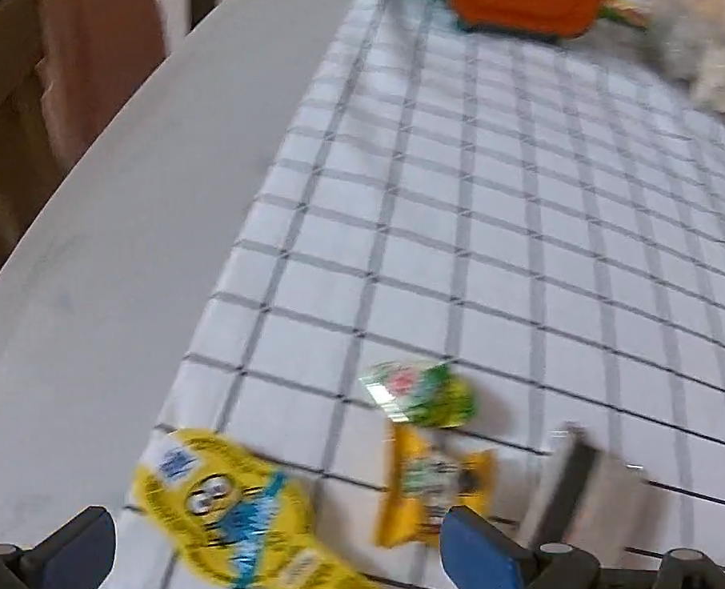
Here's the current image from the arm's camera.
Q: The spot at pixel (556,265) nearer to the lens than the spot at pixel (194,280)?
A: No
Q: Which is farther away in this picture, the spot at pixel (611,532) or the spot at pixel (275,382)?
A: The spot at pixel (275,382)
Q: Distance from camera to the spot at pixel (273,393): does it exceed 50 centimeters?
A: No
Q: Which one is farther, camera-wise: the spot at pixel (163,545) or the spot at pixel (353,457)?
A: The spot at pixel (353,457)
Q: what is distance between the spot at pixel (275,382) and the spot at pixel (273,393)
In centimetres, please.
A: 0.6 centimeters
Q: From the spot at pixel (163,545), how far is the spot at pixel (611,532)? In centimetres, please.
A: 19.0 centimeters
